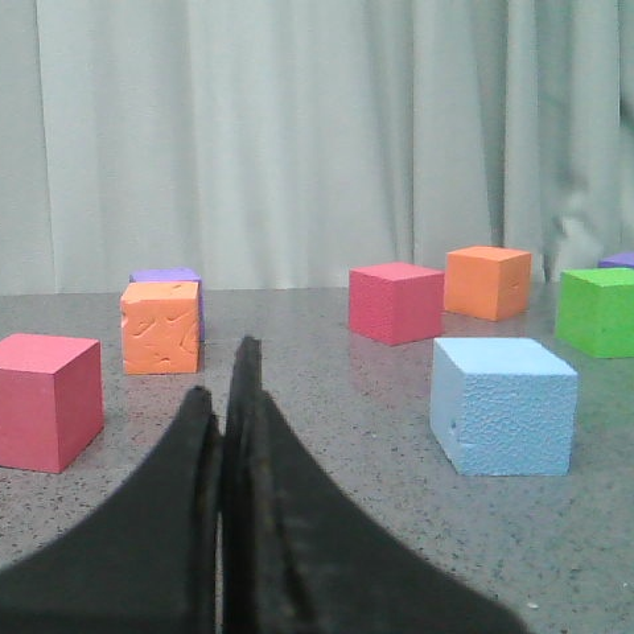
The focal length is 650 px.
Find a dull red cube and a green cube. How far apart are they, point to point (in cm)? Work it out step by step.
Dull red cube: at (32, 386), depth ≈ 36.2 cm
Green cube: at (608, 304), depth ≈ 52.4 cm
Offset across the image ≈ 41.4 cm
Depth offset = 52.4 - 36.2 = 16.2 cm
Straight-line distance = sqrt(offset across the image^2 + depth offset^2) = sqrt(41.4^2 + 16.2^2) = 44.5 cm
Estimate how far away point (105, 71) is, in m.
0.74
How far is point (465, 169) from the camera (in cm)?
76.4
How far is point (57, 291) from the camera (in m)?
0.81
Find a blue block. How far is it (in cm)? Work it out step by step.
Location: (502, 392)
Edges: (431, 406), (575, 406)
Size in the image = 575 - 431 = 144 px
True size ≈ 8.0 cm
Depth = focal length * true size / size in the image = 650 * 8.0 / 144 = 36.1 cm
